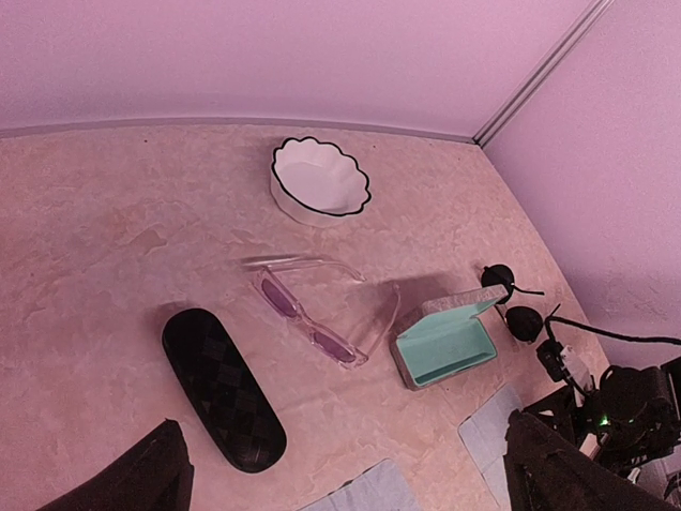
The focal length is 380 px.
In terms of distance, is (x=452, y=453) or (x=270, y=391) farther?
(x=452, y=453)

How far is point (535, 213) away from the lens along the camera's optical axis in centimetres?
84.9

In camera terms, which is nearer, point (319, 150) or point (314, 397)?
point (314, 397)

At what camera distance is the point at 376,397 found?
1.301ft

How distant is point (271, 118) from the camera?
600 millimetres

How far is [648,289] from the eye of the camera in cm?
62.7

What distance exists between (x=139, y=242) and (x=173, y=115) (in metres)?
0.241

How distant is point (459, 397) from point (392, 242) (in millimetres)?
237

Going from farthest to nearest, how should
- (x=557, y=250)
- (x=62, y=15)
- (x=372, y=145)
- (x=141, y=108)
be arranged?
(x=557, y=250), (x=372, y=145), (x=141, y=108), (x=62, y=15)

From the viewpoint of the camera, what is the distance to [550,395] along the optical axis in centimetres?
41.7

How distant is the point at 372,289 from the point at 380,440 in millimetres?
189

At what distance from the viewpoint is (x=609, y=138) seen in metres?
0.659

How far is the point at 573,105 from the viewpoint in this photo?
2.344ft

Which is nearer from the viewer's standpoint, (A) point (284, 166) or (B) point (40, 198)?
(B) point (40, 198)

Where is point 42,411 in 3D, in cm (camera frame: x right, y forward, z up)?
(-26.1, 23.8, -13.7)

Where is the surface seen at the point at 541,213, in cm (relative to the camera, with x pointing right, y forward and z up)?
(49.3, 83.8, 10.3)

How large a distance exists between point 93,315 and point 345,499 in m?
0.302

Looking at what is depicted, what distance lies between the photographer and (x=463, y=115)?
0.823m

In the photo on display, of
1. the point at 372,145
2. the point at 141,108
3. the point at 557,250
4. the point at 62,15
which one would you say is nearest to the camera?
the point at 62,15

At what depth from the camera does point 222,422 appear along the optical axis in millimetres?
289

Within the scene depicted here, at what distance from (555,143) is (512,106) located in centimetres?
14.4

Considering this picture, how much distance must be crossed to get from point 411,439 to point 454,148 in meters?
0.644

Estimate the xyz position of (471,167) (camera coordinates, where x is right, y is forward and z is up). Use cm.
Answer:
(29.2, 79.4, 19.6)
